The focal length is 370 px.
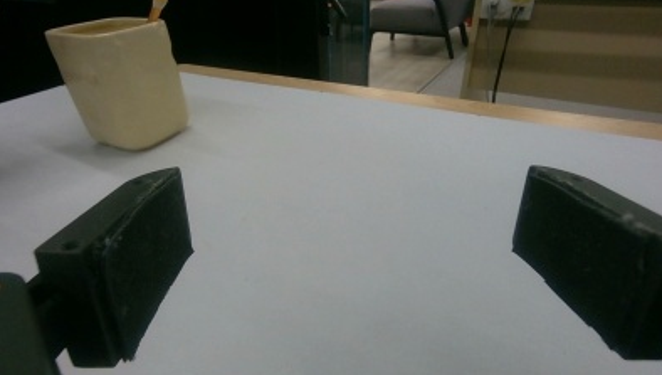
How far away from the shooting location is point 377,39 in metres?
4.10

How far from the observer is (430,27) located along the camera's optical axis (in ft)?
10.36

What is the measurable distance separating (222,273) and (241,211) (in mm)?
63

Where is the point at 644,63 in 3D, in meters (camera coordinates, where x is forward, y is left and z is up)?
(1.238, -1.049, 0.416)

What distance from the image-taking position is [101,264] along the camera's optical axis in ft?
0.20

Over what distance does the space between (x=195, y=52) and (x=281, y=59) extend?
14.01 inches

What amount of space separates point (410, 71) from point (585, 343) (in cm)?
305.9

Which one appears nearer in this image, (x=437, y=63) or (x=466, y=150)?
(x=466, y=150)

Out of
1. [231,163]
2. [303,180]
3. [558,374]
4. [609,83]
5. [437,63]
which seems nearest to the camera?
[558,374]

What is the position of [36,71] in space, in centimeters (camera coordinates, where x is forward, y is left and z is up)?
(82.7, 67.8, 26.7)

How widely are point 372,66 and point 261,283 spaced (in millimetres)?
3200

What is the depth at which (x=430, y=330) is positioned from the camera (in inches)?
7.10

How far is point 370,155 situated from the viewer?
0.34m

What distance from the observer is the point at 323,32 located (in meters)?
1.59

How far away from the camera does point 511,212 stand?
257mm

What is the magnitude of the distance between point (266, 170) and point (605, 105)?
1506mm

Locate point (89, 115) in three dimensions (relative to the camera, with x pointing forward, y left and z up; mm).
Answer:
(350, 234, 70)

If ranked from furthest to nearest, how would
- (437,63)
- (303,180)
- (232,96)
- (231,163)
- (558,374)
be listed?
(437,63), (232,96), (231,163), (303,180), (558,374)

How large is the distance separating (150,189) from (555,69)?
1617mm

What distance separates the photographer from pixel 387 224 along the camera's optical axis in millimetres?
252

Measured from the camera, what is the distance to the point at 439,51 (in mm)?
3530

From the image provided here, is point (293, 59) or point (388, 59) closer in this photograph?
point (293, 59)
